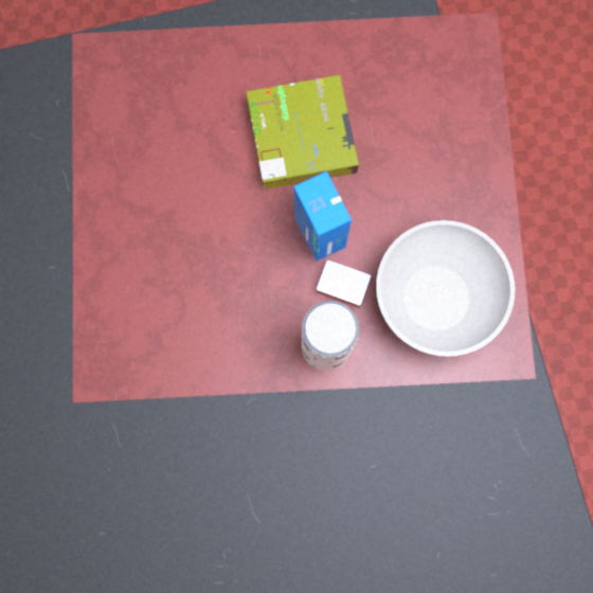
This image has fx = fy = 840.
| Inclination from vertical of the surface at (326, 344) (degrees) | 90 |
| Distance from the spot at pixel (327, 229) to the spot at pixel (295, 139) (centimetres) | 15.3 |
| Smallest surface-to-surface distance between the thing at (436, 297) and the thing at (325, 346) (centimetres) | 3.4 |
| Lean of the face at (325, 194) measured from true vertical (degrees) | 90 |
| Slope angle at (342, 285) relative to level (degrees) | 0 |
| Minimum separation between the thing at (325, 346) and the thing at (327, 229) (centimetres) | 6.7 |
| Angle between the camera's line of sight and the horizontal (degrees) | 79 |
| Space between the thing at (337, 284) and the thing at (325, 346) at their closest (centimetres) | 2.5 |
